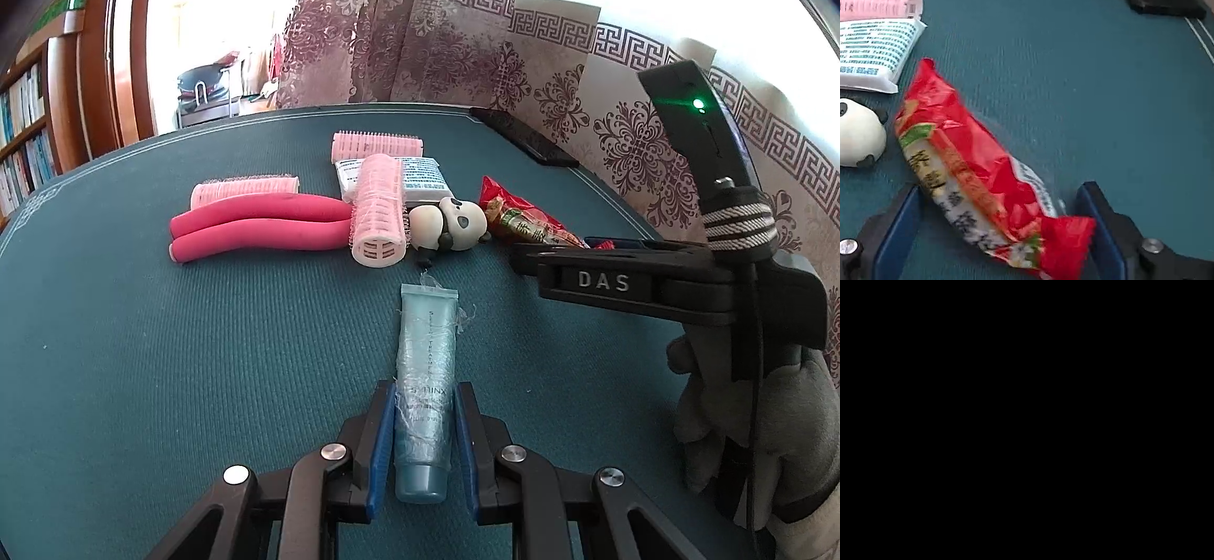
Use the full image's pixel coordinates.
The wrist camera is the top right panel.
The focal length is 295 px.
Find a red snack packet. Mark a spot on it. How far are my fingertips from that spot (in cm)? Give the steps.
Where the fingertips would meet: at (1002, 192), depth ≈ 12.9 cm
Red snack packet: at (985, 182), depth ≈ 10.3 cm
Forward = object depth − fingertip depth = 10.3 − 12.9 = -2.6 cm
Right of the fingertips ≈ -0.6 cm
Down from the fingertips ≈ -1.1 cm
Total distance = √(forward² + right² + down²) = √((-2.6)² + (-0.6)² + (-1.1)²) = 2.9 cm
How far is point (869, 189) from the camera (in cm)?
12.7
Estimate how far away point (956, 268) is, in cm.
10.7
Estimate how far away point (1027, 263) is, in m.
0.091
